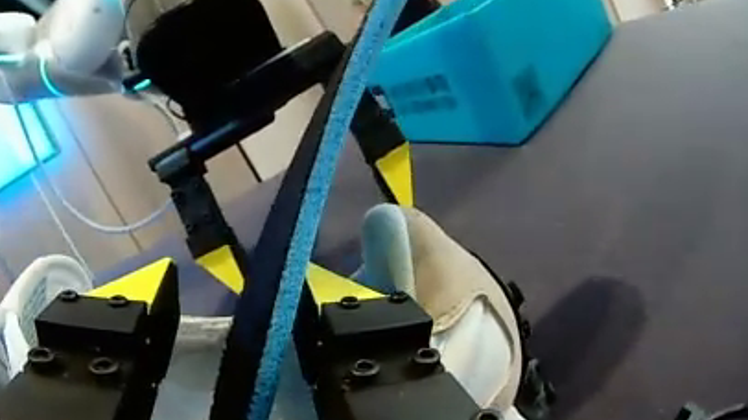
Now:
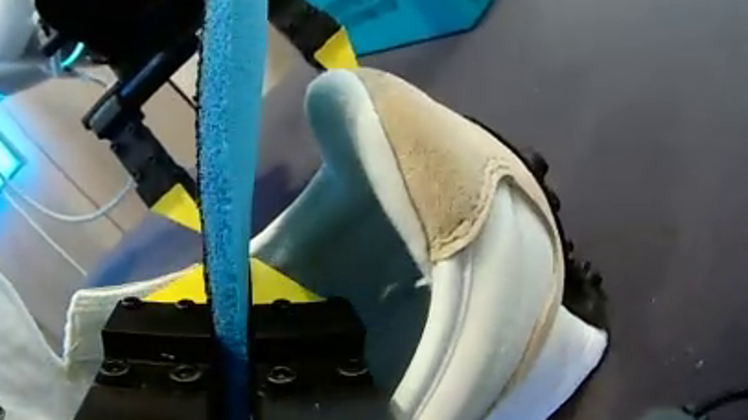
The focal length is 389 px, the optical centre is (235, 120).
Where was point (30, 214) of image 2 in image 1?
[52, 203]
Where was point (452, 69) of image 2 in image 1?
[493, 182]
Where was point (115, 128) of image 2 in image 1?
[179, 177]
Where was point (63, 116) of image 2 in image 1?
[110, 124]
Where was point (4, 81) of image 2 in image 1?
[68, 83]
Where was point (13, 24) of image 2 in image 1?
[96, 42]
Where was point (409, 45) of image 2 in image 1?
[460, 144]
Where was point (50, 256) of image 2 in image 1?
[61, 248]
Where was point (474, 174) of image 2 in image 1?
moved
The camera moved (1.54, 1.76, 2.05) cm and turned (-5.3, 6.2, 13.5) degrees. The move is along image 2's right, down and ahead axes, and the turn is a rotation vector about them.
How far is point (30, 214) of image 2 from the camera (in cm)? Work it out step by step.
In image 1: (52, 203)
Lens distortion: too large to triangulate
Depth by eye ≈ 171.4 cm
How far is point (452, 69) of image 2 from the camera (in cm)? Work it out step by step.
In image 1: (493, 182)
Lens distortion: too large to triangulate
Depth by eye ≈ 30.0 cm
